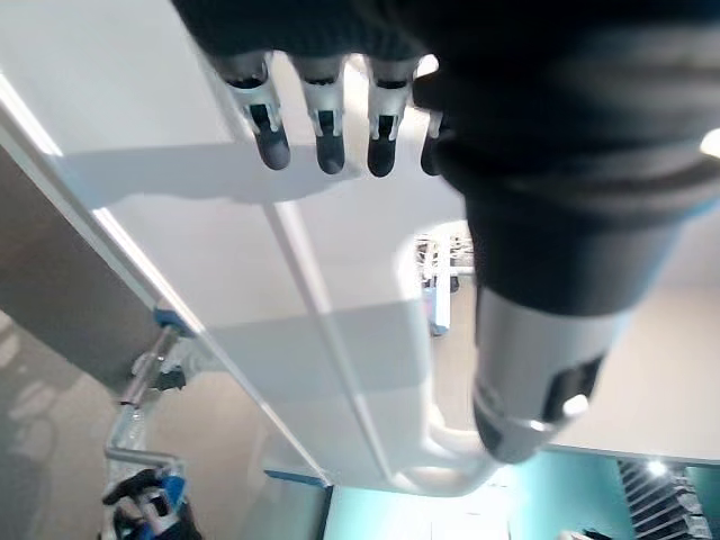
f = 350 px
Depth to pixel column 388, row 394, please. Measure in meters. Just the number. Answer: 0.356
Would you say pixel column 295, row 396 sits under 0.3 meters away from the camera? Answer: no
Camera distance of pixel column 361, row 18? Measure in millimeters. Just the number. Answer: 62
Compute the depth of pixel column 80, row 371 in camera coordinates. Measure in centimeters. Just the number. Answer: 69.2
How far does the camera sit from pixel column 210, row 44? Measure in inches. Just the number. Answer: 3.0
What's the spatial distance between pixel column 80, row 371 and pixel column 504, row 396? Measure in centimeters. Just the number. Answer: 86.4
